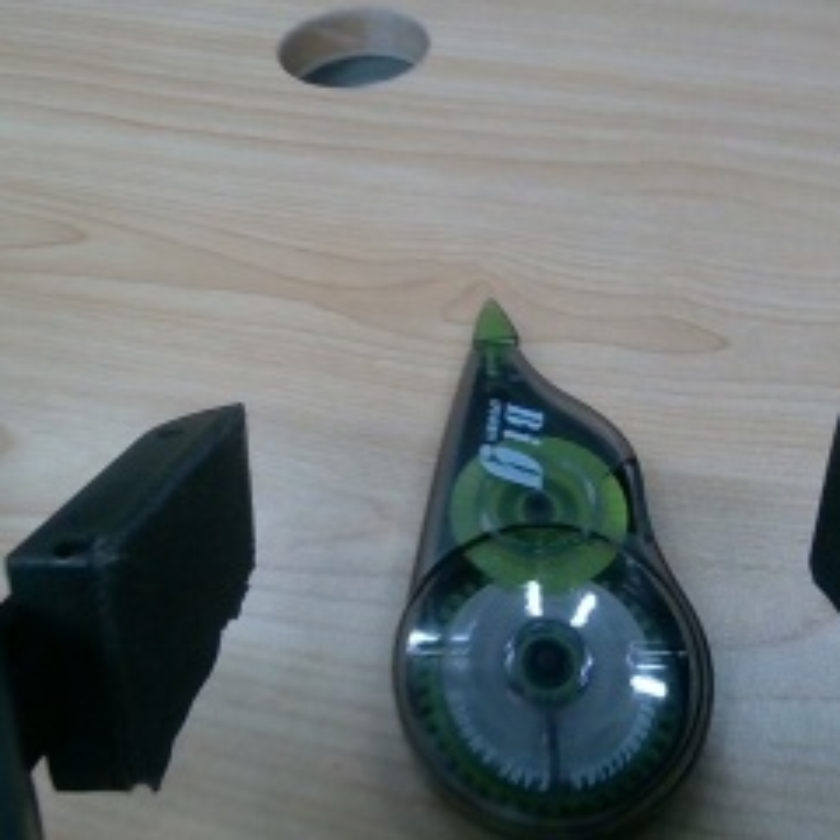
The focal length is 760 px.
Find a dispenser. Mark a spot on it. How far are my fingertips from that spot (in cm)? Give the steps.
Where the fingertips would meet: at (517, 463), depth ≈ 11.2 cm
Dispenser: at (547, 659), depth ≈ 11.7 cm
Ahead = object depth - fingertip depth = 11.7 - 11.2 = 0.5 cm
Right of the fingertips ≈ 0.5 cm
Down from the fingertips ≈ 3.0 cm
Total distance = √(ahead² + right² + down²) = √(0.5² + 0.5² + 3.0²) = 3.1 cm
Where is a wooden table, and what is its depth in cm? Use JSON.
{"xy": [68, 211], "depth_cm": 20.5}
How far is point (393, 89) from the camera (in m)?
0.234
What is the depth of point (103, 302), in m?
0.185
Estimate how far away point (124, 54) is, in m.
0.251
